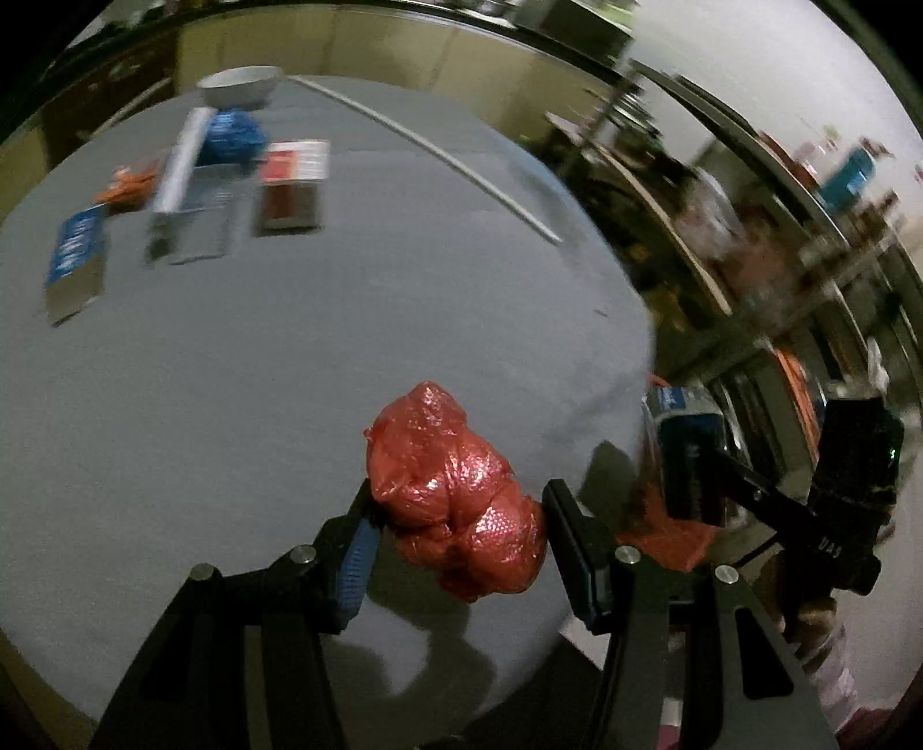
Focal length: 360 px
Operator: What distance separates the red-and-white carton at pixel (x=292, y=188) from the crumpled red plastic bag at pixel (x=456, y=491)?
Robot: 24.2 centimetres
Operator: From the camera's point of view, is the crumpled blue bag at pixel (x=236, y=136) or the blue foil packet farther away?
Robot: The crumpled blue bag
Operator: Tell me how far into the scene the round grey table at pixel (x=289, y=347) sits, measured from the camera.
Robot: 20.0 centimetres
Operator: Wider than 10 centimetres? I mean the crumpled red plastic bag at pixel (x=456, y=491). Return a boolean.
Robot: False
Operator: How far is the round grey table away from the thin white rod at pixel (x=462, y=168)?
Robot: 30.1 centimetres
